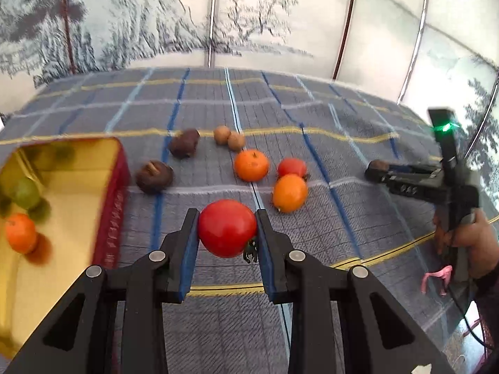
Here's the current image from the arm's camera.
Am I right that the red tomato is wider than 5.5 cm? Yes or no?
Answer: no
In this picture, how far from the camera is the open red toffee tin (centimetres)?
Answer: 16.4
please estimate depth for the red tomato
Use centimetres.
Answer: 9.9
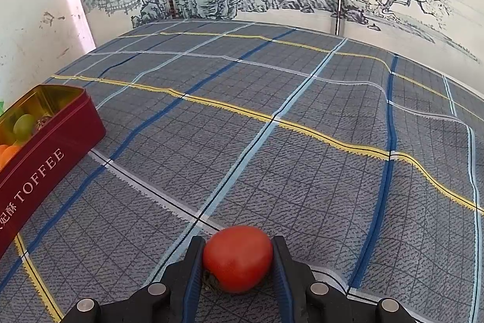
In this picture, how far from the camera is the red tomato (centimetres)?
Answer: 10.3
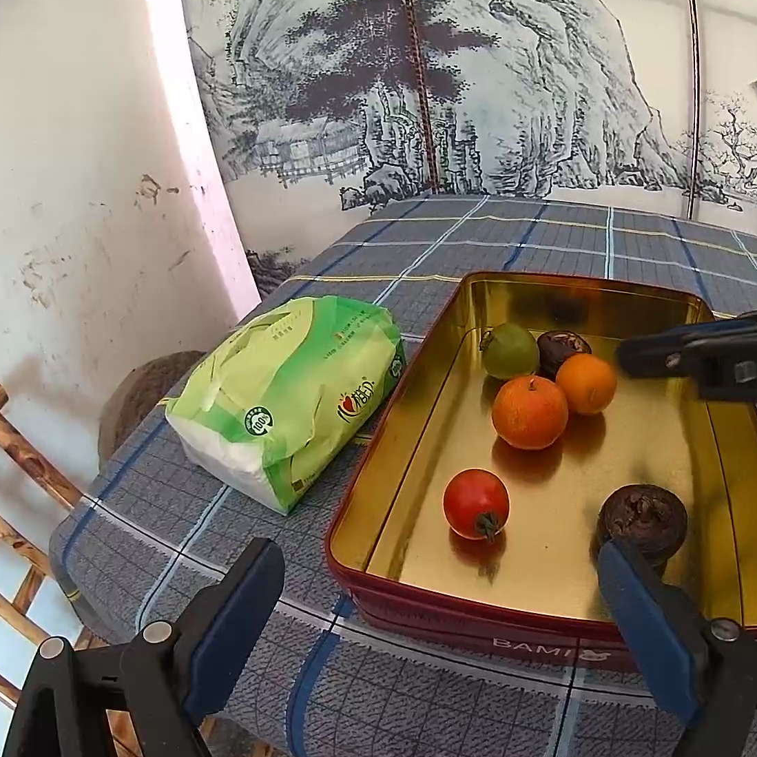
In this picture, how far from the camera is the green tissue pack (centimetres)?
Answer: 21.2
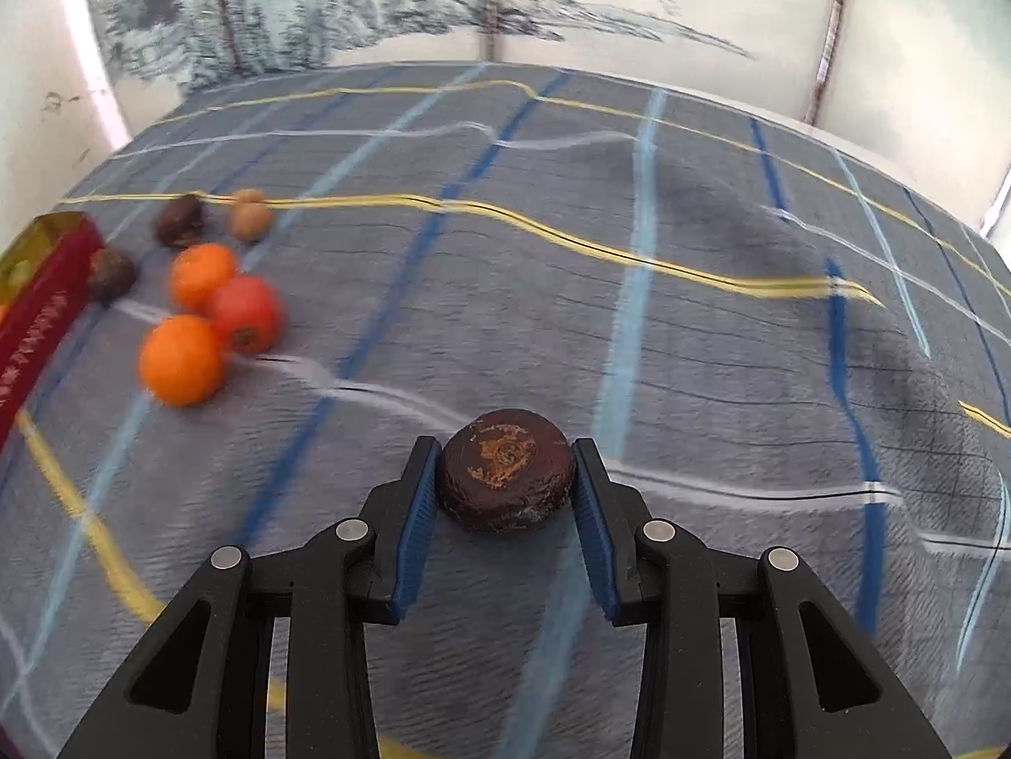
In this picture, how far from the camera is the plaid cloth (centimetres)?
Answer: 17.5
